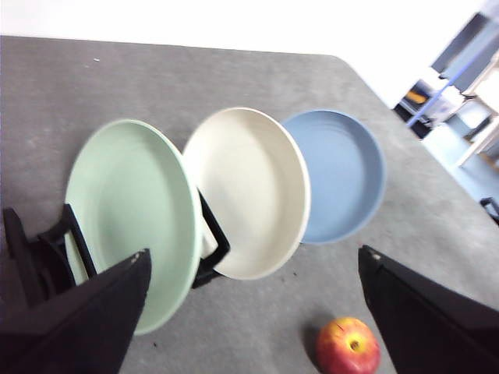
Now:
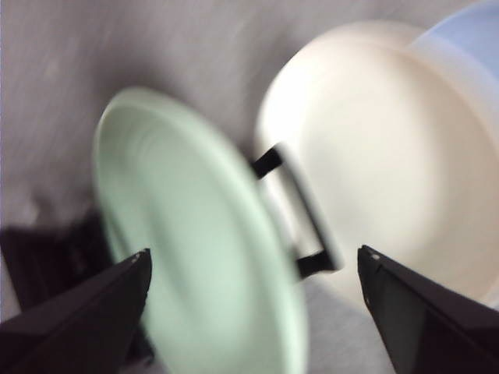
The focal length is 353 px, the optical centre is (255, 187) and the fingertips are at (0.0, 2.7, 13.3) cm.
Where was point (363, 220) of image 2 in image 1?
[239, 223]
